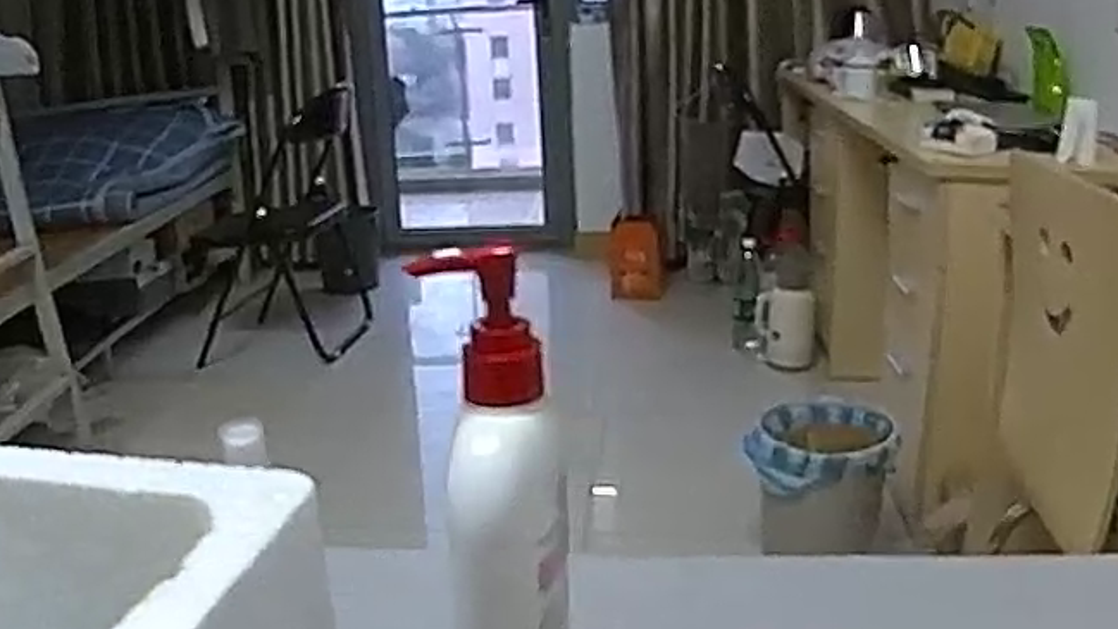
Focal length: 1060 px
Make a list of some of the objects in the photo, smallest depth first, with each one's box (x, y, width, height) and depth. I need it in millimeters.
trash can: [742, 398, 157, 157], 1659 mm
black folding chair: [195, 83, 179, 286], 3250 mm
trash can: [315, 205, 64, 91], 3426 mm

